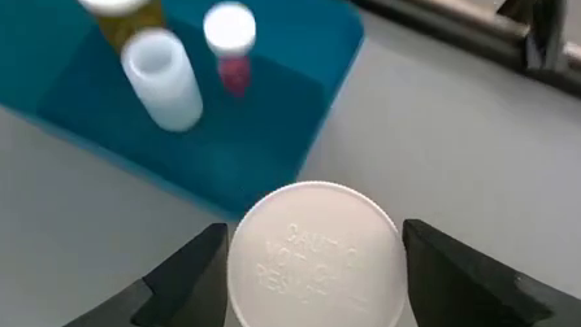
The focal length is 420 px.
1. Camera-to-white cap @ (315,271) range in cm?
10.4cm.
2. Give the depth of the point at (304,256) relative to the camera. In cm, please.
10.4cm.
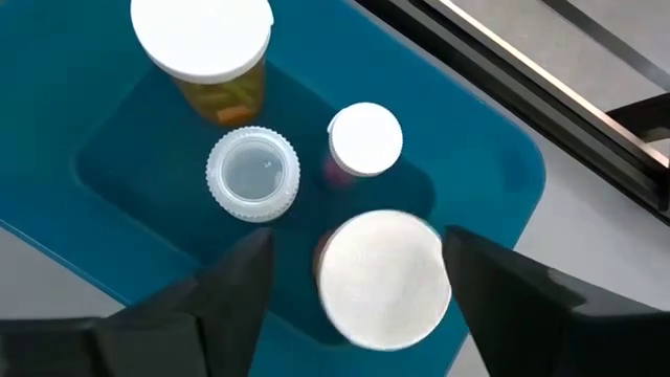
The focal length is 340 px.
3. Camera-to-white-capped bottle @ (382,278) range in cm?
11.4cm.
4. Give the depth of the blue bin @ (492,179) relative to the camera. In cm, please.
14.3cm.
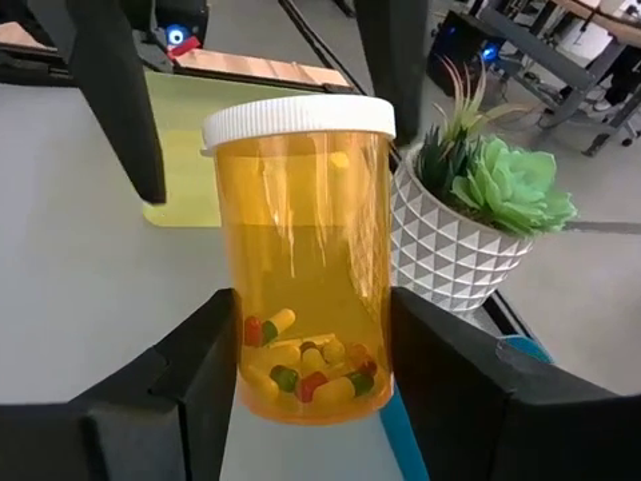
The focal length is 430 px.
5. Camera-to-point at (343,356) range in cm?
9.3cm.
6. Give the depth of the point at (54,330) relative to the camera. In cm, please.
29.3cm.
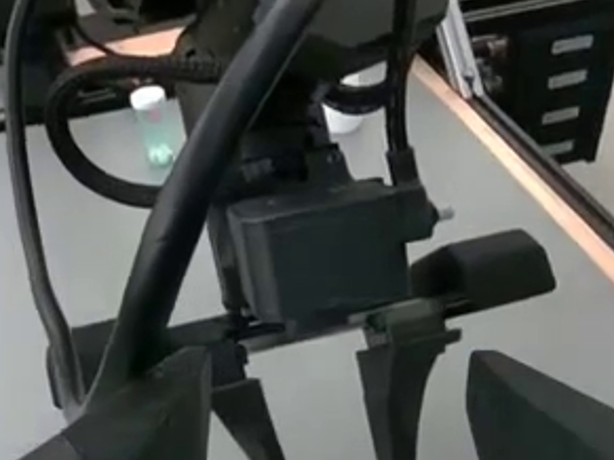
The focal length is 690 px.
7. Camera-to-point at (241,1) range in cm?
19.4cm.
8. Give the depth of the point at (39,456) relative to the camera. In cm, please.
6.8cm.
